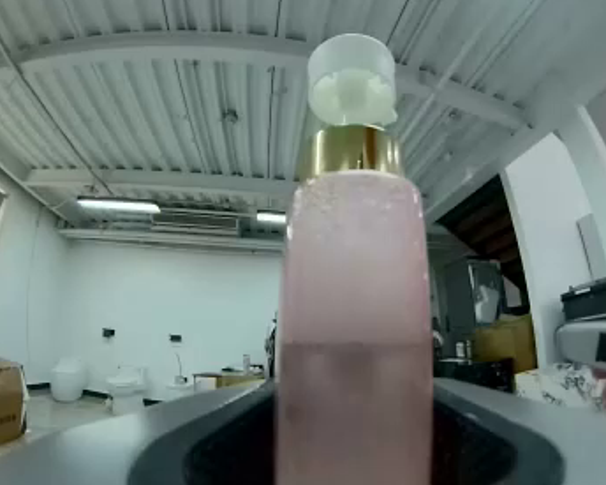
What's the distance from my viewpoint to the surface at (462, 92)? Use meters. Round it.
1.7 m
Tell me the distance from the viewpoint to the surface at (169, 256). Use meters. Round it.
4.5 m
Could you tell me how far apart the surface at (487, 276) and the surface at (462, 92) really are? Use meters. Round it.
2.2 m
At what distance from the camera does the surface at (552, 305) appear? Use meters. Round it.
1.8 m
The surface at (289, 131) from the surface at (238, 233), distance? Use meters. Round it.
2.1 m
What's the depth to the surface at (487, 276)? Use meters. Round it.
2.8 m
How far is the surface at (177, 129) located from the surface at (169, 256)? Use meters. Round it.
2.7 m
